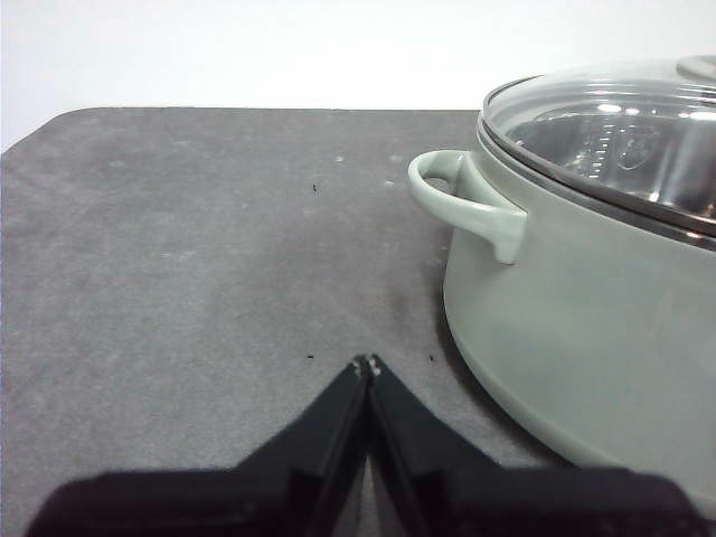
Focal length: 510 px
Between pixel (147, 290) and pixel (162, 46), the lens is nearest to pixel (147, 290).
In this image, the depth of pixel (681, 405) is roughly 0.18 meters.
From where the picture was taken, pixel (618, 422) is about 0.20 meters away.
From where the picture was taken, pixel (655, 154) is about 0.34 meters away.
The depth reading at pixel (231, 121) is 0.68 meters.
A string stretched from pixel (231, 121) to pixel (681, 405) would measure 0.63 meters.
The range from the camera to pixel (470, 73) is 0.74 meters.
